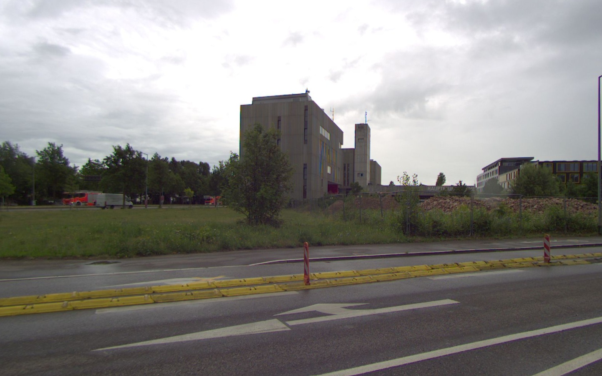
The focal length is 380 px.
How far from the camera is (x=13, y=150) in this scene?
7027 cm

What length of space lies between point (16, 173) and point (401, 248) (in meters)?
81.8

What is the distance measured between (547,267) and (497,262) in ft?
3.89

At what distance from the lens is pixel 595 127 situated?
808 inches

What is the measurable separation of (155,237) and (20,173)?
7793 centimetres

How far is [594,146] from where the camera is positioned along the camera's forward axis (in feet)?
67.2

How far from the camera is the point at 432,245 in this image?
511 inches

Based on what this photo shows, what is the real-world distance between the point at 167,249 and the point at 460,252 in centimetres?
909

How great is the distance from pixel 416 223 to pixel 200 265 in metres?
9.82

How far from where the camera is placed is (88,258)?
9.63 meters

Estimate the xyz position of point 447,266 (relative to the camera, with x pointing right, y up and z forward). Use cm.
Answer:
(333, -172, 852)

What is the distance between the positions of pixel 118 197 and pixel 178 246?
61615mm

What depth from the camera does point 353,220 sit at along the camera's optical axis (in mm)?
22068

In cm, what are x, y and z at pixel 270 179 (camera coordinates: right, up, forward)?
(-156, 39, 1965)

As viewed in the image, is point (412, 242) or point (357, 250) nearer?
point (357, 250)

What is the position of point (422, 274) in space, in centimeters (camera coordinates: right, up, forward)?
(258, -176, 793)

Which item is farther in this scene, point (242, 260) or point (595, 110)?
point (595, 110)

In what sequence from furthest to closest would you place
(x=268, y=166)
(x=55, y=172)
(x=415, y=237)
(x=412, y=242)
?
(x=55, y=172)
(x=268, y=166)
(x=415, y=237)
(x=412, y=242)

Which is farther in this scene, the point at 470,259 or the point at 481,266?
the point at 470,259

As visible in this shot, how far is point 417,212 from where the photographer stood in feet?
53.1

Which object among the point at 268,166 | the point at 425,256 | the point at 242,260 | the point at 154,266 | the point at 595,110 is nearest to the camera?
the point at 154,266

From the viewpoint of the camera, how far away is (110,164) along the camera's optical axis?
62153mm

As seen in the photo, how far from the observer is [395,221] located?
1530cm
